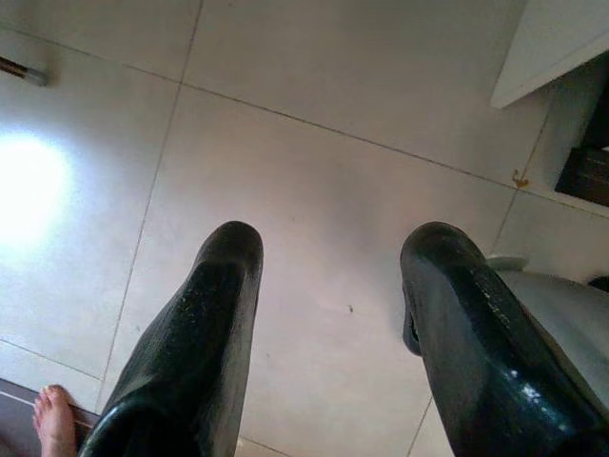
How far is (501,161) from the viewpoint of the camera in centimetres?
59.3

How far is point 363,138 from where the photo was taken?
0.61 m

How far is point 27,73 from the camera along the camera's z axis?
0.66 m

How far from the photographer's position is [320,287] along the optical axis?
65.2 centimetres

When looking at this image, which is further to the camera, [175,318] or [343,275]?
[343,275]

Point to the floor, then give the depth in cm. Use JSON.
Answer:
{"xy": [314, 171], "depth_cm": 62.3}

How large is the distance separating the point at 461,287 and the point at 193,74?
654mm

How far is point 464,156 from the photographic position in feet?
1.96

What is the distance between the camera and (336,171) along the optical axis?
61.9 cm

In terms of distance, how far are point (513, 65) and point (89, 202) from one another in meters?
0.72

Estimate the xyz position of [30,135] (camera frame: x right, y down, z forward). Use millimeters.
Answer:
(-491, -163, 685)

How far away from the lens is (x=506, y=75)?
1.797ft

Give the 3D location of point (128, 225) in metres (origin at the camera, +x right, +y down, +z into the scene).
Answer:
(-0.318, -0.004, 0.690)

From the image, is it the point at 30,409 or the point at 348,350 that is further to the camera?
the point at 30,409

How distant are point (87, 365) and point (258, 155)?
1.713ft

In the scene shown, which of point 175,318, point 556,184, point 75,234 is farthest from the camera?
point 75,234

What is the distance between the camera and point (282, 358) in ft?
2.22

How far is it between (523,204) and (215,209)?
0.49 meters
